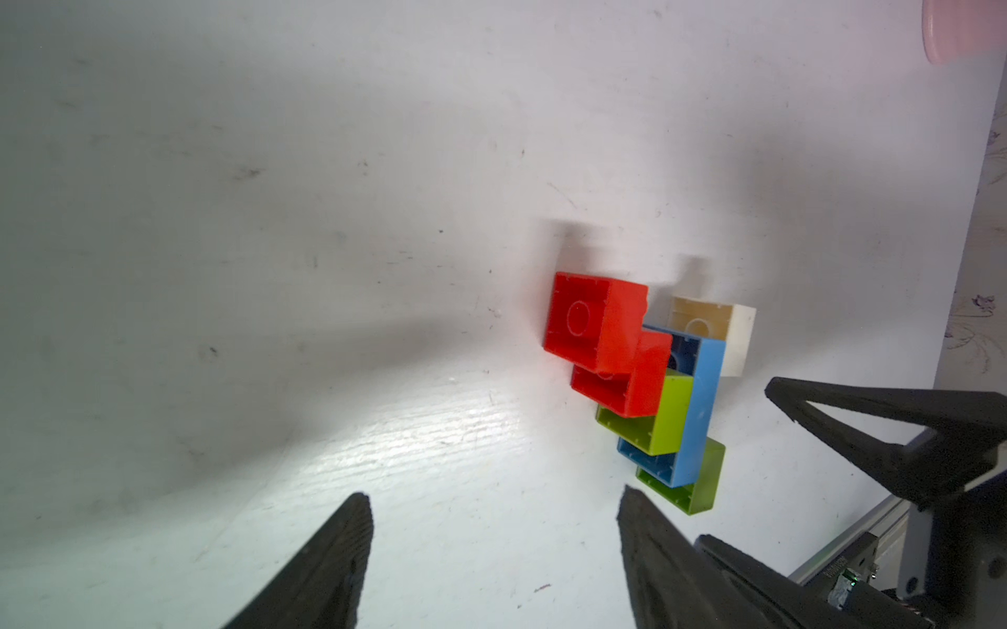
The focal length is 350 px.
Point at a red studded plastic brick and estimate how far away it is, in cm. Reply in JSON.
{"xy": [599, 306], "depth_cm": 12.5}
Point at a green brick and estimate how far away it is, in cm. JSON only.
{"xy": [652, 433], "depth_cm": 14.4}
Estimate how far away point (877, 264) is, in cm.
29.5
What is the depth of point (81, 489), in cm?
8.8
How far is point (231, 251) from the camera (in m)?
0.094
